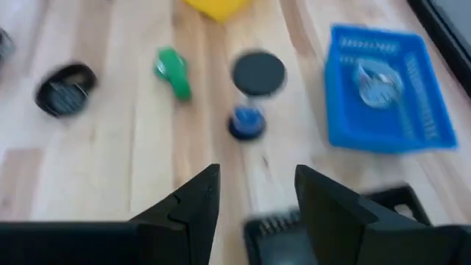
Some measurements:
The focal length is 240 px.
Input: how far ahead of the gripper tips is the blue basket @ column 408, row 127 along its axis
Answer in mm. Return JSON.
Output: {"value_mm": 172}
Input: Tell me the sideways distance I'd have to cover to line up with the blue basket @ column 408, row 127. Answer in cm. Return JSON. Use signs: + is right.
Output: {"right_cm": 19.4}
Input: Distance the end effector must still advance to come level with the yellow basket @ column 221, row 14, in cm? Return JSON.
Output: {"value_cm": 30.5}
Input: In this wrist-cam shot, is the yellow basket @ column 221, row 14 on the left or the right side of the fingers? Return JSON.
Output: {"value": "left"}
